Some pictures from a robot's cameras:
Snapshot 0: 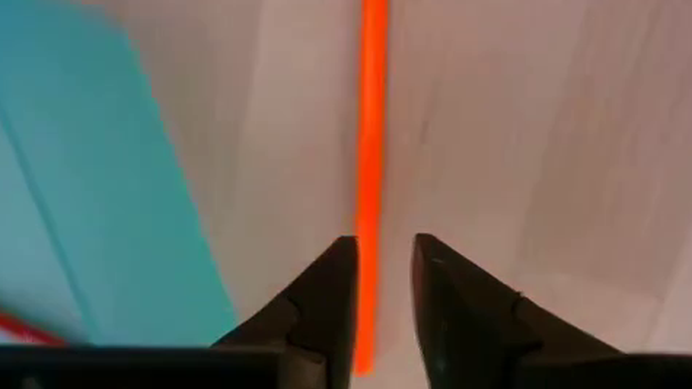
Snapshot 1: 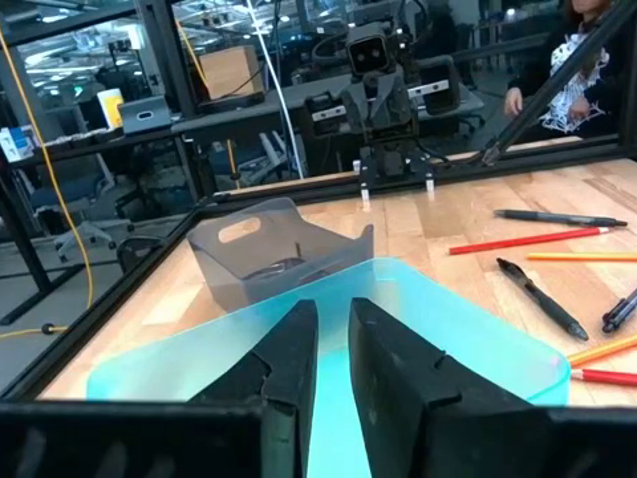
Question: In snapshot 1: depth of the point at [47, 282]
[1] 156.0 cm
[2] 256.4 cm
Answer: [2]

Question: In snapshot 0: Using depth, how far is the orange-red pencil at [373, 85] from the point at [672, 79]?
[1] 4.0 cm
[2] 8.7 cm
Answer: [2]

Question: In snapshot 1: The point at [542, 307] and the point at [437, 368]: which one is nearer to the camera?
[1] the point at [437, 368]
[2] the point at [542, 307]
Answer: [1]

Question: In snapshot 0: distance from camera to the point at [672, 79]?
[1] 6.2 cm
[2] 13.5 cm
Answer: [2]

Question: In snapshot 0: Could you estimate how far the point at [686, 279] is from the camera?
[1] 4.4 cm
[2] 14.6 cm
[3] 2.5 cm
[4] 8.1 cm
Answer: [2]

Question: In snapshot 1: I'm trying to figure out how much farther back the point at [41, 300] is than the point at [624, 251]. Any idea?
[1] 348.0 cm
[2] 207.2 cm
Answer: [2]

